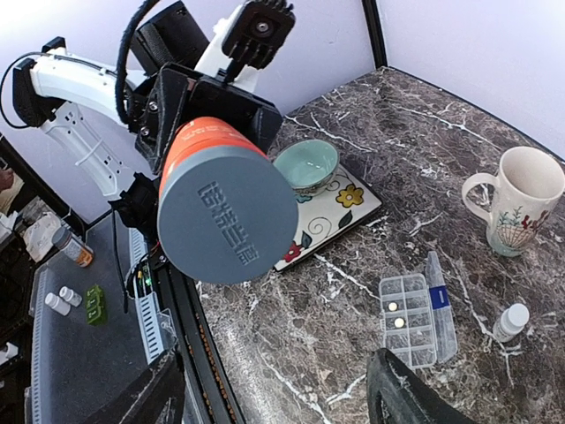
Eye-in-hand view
1. Wiping the photo from its right edge toward its left edge, which gets reached sooner, the grey cap seen at (228, 216) or the cream patterned mug?
The cream patterned mug
2. To drag the cream patterned mug away from the grey cap seen at (228, 216), should I pull it leftward in the picture?
No
3. Using a depth slice that isolates whichever of the grey cap seen at (228, 216) and the cream patterned mug is nearer, would the slice exclude the cream patterned mug?
Yes
4. With y measured downward from the top of the image, whose center has the lower y number, the small white bottle seen at (515, 318) or the cream patterned mug?
The cream patterned mug
